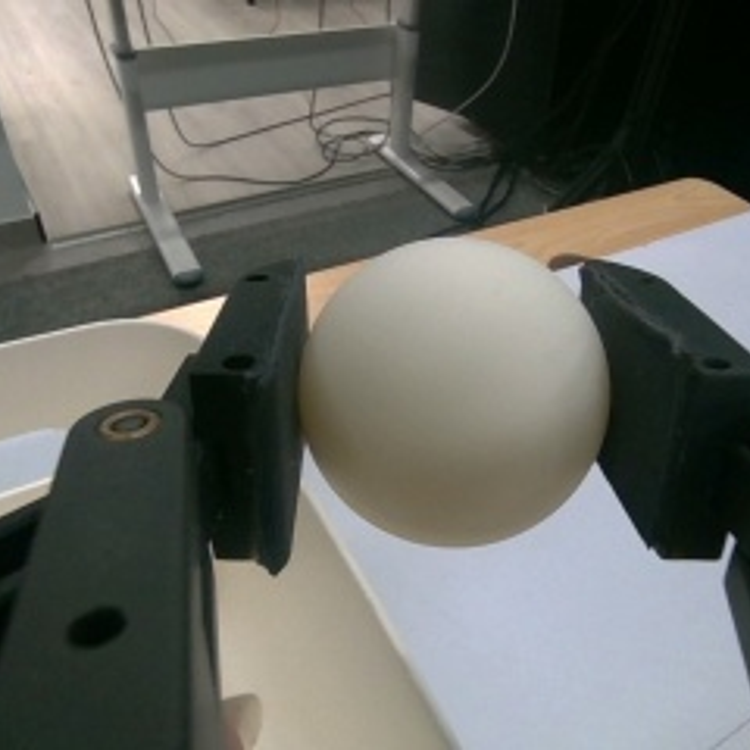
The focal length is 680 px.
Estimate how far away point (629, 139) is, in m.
1.605
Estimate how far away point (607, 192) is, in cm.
168.8
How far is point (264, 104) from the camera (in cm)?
250.7
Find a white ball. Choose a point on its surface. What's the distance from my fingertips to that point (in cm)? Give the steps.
Where the fingertips would meet: pixel (429, 345), depth ≈ 10.8 cm
White ball: pixel (451, 376), depth ≈ 9.3 cm
Ahead = object depth - fingertip depth = 9.3 - 10.8 = -1.5 cm
Right of the fingertips ≈ 0.2 cm
Down from the fingertips ≈ 0.5 cm
Straight-line distance = √(ahead² + right² + down²) = √((-1.5)² + 0.2² + 0.5²) = 1.6 cm
